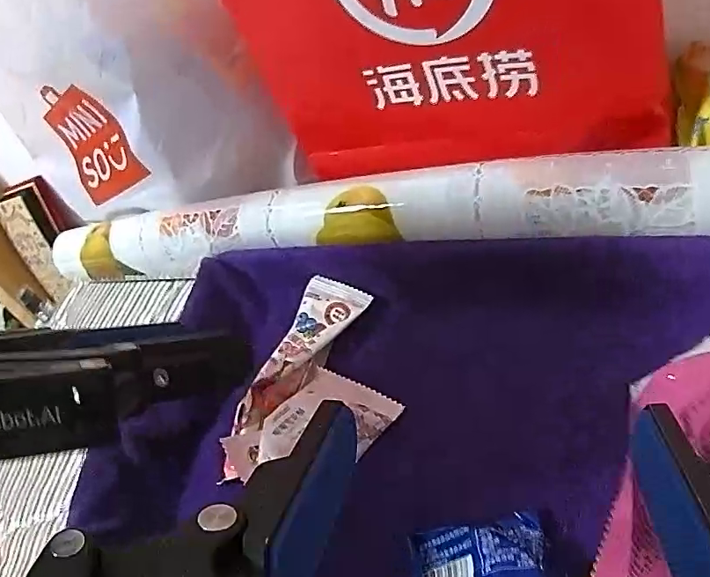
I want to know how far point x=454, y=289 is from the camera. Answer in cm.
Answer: 27 cm
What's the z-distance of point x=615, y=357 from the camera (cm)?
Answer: 22 cm
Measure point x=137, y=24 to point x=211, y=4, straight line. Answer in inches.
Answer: 2 in
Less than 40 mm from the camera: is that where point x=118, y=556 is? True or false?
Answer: False
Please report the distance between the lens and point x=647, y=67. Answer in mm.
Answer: 213 mm
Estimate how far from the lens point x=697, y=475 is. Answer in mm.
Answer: 76 mm
